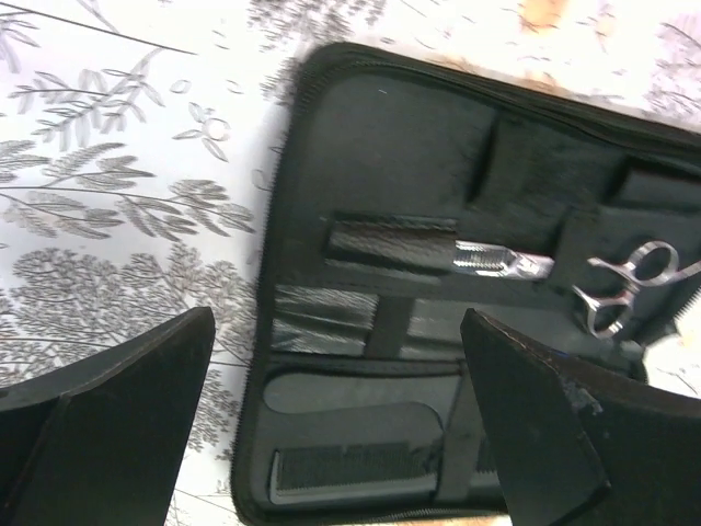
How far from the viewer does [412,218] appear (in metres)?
0.18

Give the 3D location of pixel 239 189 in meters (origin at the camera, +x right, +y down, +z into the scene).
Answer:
(-0.039, -0.030, 0.165)

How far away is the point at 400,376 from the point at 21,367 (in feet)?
0.53

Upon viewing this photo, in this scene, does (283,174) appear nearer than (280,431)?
Yes

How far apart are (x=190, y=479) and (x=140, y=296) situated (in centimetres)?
10.4

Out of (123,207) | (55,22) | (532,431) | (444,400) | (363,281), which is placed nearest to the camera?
(532,431)

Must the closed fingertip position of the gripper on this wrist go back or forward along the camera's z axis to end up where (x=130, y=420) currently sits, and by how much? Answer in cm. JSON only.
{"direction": "back", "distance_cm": 5.7}

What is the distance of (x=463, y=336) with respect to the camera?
0.15m

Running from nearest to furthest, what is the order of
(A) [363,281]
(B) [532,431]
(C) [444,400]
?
(B) [532,431] → (A) [363,281] → (C) [444,400]

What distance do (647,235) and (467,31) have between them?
12.9 cm

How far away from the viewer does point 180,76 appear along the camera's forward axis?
14.6 cm

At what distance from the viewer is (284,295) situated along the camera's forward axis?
0.18 m

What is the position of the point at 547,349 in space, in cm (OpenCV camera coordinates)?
(5.0, 2.0, 10.5)

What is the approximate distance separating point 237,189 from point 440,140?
8.1 cm

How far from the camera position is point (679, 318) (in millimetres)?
223

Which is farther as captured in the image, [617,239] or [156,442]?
[617,239]

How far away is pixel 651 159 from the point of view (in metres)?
0.18

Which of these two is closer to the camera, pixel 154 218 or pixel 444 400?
pixel 154 218

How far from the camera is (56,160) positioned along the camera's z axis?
148 millimetres

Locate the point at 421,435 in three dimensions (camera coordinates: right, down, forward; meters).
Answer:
(0.039, 0.083, 0.212)

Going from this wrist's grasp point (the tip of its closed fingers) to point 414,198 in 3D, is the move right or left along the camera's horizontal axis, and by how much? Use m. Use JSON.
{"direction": "right", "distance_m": 0.031}

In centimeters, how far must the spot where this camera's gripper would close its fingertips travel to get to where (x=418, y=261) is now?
4.9

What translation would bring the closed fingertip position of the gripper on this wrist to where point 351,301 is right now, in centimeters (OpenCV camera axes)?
(0.5, -0.3, 3.7)

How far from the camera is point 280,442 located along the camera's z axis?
193 mm

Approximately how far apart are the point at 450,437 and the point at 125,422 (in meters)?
0.17

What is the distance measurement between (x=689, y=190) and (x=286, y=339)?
0.19m

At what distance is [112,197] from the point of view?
157 mm
